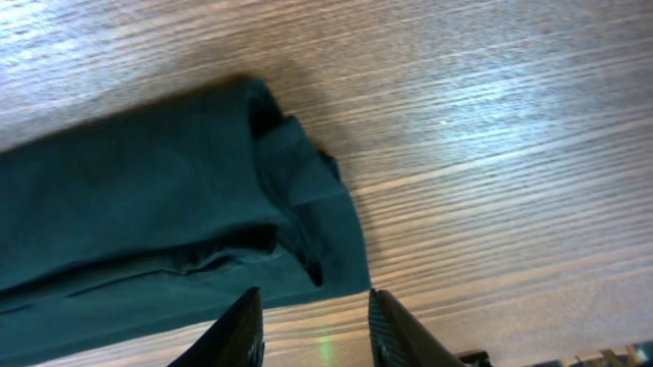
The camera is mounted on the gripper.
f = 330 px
camera range to pixel <96, 170>: 4.9 inches
real distance pixel <454, 254> to pixel <96, 88>: 8.0 inches
depth to pixel <60, 102>: 4.9 inches
pixel <416, 255> camera range: 8.0 inches
estimated depth of pixel <73, 212>: 5.2 inches
pixel <454, 254> vs pixel <200, 237> nearer: Pixel <200, 237>
lens-to-pixel <96, 88> distance: 4.8 inches
